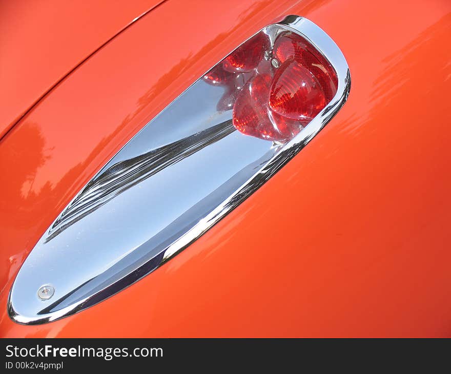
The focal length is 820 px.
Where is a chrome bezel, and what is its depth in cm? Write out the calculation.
Location: (228, 202)
Edge pixels: (20, 323), (346, 64)
Apparent size = sqrt((346 - 20)^2 + (323 - 64)^2) = 416 px
True size ≈ 26.4 cm
Depth = focal length * true size / apparent size = 820 * 26.4 / 416 = 52.0 cm
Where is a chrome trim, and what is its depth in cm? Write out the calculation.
Location: (166, 171)
Edge pixels: (10, 315), (338, 51)
Apparent size = sqrt((338 - 10)^2 + (315 - 51)^2) = 421 px
True size ≈ 27.3 cm
Depth = focal length * true size / apparent size = 820 * 27.3 / 421 = 53.2 cm
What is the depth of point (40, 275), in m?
0.518
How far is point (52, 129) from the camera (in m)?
0.570
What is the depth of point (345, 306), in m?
0.544
